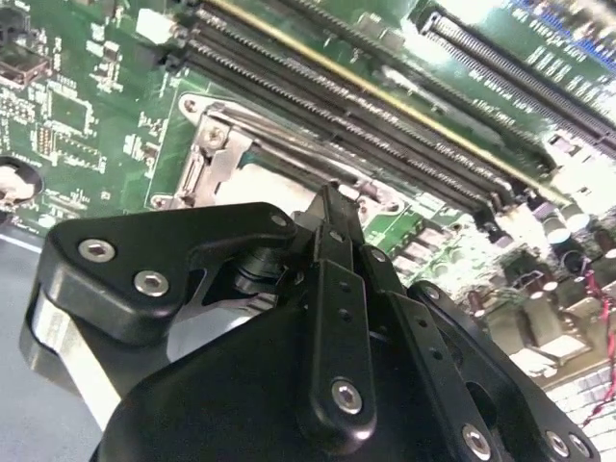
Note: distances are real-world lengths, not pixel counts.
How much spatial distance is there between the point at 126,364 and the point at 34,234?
189 millimetres

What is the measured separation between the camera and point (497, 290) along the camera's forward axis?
20.2 centimetres

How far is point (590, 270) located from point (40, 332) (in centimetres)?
19.4

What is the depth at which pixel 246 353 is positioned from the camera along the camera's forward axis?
7.2 cm

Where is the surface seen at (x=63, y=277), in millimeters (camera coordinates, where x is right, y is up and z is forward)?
(-43, -9, 66)

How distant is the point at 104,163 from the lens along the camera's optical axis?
6.83 inches

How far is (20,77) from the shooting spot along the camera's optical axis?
0.137 metres

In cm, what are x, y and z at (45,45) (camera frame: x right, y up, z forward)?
(-9.7, 6.8, 14.0)

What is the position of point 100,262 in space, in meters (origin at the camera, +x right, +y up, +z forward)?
(-0.038, -0.006, 0.070)

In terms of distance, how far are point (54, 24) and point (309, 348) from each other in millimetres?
146

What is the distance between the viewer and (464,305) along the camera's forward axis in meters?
0.211

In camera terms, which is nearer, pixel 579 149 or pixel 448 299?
pixel 448 299

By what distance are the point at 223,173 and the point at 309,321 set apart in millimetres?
98

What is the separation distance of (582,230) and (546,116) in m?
0.065

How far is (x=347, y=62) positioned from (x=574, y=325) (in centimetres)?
16.4

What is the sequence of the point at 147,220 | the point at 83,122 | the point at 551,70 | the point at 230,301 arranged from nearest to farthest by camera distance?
the point at 147,220 → the point at 230,301 → the point at 551,70 → the point at 83,122

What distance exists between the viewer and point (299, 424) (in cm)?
6.3

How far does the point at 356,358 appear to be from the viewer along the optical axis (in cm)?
7.3

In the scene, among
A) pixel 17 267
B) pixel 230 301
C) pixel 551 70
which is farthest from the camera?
pixel 17 267

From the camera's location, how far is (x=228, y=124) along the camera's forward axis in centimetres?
14.9

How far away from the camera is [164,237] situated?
84 millimetres

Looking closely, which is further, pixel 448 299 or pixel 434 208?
pixel 434 208
